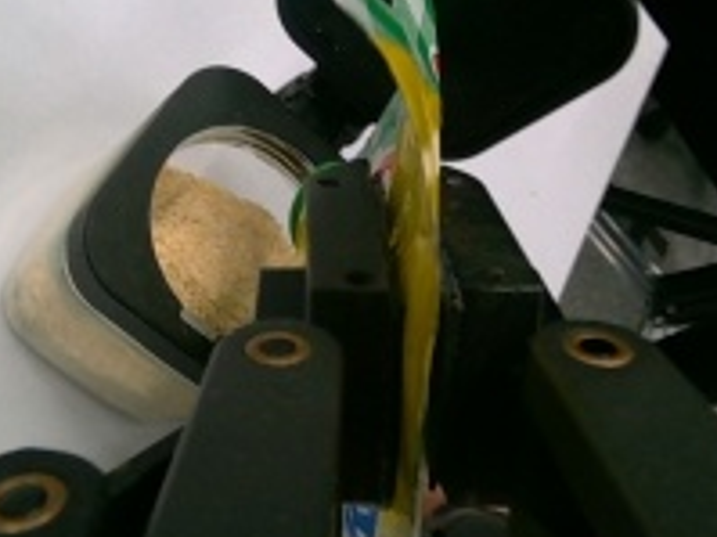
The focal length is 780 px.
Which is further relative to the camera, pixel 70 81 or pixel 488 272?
pixel 70 81

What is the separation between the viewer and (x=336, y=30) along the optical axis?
0.658ft

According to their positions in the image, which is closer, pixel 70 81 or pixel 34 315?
pixel 34 315

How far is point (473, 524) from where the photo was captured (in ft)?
0.575

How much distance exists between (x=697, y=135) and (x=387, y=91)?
134.0cm

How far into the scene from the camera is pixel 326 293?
8.3 cm

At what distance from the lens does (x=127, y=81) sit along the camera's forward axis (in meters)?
0.274

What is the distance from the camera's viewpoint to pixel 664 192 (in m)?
1.653

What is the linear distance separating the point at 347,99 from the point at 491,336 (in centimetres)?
14.5

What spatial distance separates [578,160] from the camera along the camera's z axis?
1.384ft

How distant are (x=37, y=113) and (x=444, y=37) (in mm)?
141

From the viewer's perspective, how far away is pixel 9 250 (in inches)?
9.37

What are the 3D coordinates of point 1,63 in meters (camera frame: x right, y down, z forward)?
(-0.118, -0.068, 0.247)

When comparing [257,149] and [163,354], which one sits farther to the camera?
[257,149]

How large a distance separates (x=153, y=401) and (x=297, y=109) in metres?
0.094

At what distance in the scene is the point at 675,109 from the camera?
53.59 inches

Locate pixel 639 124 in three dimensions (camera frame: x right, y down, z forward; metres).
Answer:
(0.590, -0.307, 1.671)

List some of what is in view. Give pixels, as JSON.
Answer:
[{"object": "yellow film", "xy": [416, 232]}]
